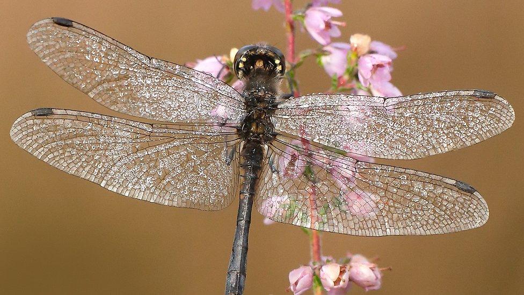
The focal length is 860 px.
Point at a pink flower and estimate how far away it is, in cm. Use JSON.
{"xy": [322, 23], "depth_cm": 9.3}
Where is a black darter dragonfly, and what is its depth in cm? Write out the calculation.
Pixel: (255, 142)
Opposite edges: (22, 115), (484, 202)
Size in pixels = √((484 − 22)² + (202 − 115)²) = 470 px
True size ≈ 4.7 cm
Depth = focal length × true size / size in pixels = 860 × 4.7 / 470 = 8.6 cm
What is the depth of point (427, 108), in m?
0.08
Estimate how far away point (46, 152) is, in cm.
8.4
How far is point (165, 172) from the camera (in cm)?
8.6
